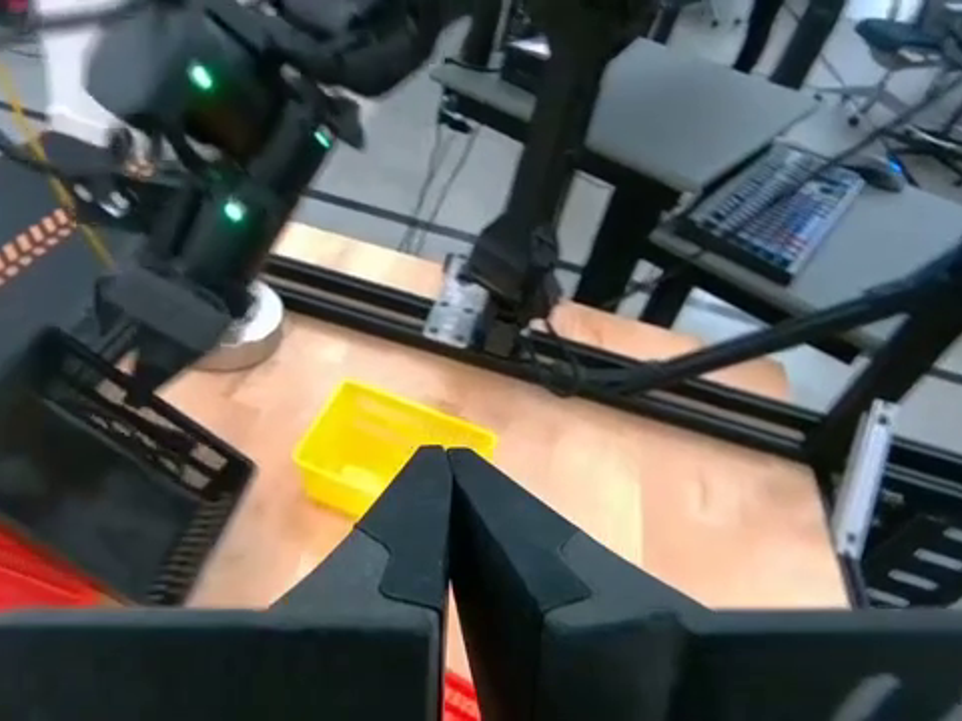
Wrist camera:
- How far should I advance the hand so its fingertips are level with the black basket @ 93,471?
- Approx. 265 mm.
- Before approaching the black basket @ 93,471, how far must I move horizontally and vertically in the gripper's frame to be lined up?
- Left by 196 mm, then down by 146 mm.
